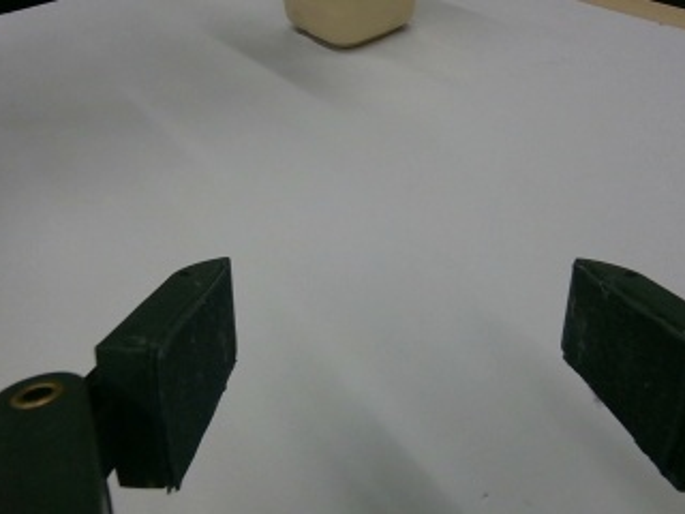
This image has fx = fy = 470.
Give the 3D distance separating the spot at column 668, row 127 and the spot at column 514, row 412. Roughly is fine. Say it as you would aloud.
Twenty centimetres
The spot at column 99, row 326 to the spot at column 144, row 213, how far? Roughly is fine. Say it as you would aloud.
Seven centimetres
Which sits further from the lens, the spot at column 668, row 26 or the spot at column 144, row 213?
The spot at column 668, row 26
What depth would a depth sensor at the camera report for the spot at column 99, row 326? Roughly is fine. Say it as you would aloud.
Eighteen centimetres
